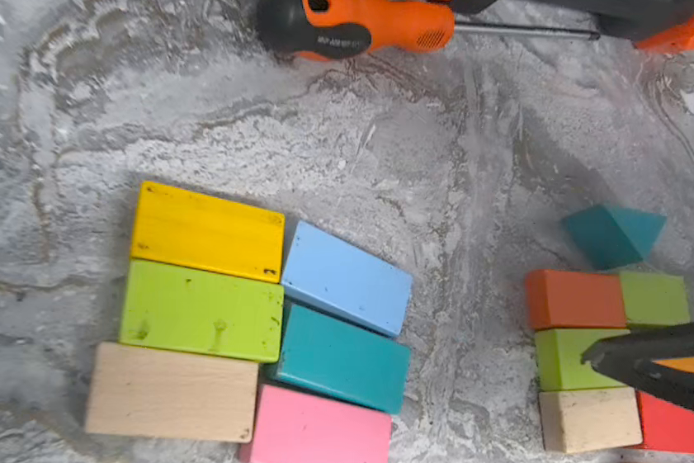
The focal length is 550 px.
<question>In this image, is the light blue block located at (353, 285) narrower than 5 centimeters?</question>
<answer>yep</answer>
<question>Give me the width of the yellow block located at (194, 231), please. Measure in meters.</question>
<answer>approximately 0.023 meters</answer>
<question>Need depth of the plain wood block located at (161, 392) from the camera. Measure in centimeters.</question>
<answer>approximately 16.6 centimeters</answer>
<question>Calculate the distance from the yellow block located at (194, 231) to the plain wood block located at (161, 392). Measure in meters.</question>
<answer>approximately 0.048 meters</answer>
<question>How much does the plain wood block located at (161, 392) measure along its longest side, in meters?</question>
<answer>approximately 0.049 meters</answer>
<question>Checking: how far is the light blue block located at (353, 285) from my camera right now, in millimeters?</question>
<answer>approximately 199 millimeters</answer>
